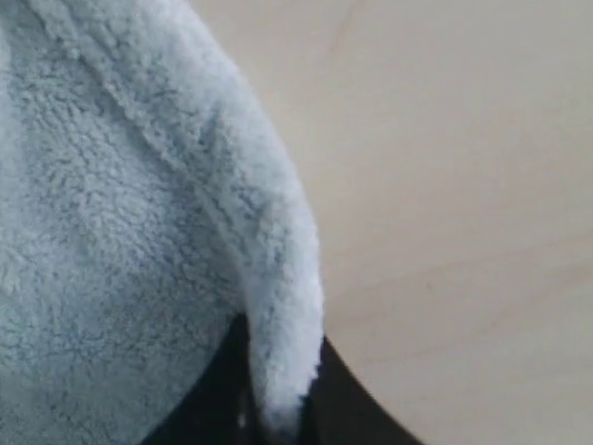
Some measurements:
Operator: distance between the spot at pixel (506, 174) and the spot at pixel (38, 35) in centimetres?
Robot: 9.4 cm.
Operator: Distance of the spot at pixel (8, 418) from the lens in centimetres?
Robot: 13.7 cm.
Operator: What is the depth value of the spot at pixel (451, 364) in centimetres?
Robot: 12.5 cm.
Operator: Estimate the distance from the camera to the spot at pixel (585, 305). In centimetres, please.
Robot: 11.4 cm.
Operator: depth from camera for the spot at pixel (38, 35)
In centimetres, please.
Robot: 10.5 cm.
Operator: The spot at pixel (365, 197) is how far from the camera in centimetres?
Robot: 11.3 cm.
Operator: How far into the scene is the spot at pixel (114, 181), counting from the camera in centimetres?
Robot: 11.2 cm.
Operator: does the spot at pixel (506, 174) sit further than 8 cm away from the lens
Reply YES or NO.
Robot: YES.
